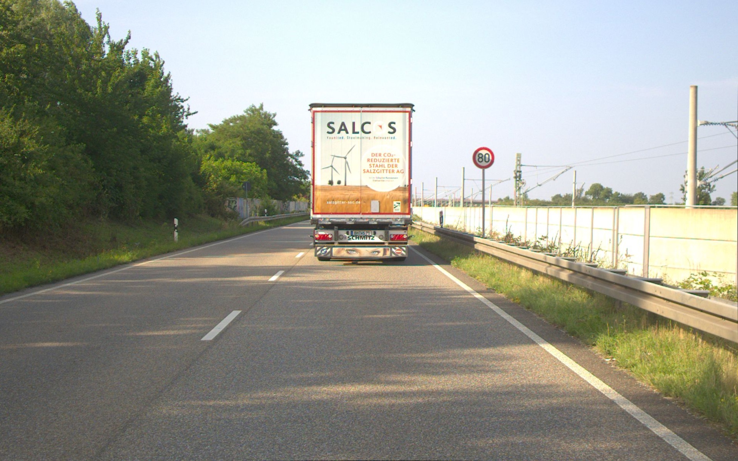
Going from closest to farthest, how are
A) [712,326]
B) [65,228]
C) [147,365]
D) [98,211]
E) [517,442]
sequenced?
[517,442] → [712,326] → [147,365] → [65,228] → [98,211]

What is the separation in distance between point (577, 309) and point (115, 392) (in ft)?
27.8

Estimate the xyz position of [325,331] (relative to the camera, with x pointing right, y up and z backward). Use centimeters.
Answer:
(-51, -130, -1626)

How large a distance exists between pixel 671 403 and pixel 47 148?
3021 cm

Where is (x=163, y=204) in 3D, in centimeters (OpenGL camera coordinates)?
(-997, 104, -6480)

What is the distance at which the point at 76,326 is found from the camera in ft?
53.8

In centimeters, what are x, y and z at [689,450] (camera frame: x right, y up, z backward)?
(208, -144, -848)

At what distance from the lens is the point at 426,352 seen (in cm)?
1386

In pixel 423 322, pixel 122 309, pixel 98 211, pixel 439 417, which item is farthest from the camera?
pixel 98 211

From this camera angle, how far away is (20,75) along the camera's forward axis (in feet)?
141

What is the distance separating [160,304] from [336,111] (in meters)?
12.8

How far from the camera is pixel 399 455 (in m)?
8.21

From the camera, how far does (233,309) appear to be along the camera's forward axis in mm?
19370

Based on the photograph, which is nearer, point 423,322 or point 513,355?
point 513,355

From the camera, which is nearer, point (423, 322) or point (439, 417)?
point (439, 417)

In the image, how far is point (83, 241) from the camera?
4245cm

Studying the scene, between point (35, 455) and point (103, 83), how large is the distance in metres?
49.4

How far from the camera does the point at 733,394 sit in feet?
33.8

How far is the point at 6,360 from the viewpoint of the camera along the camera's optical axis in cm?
1279

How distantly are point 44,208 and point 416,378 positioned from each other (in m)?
26.7

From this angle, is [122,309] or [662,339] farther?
[122,309]

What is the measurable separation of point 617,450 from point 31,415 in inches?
163

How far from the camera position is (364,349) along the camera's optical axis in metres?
14.2
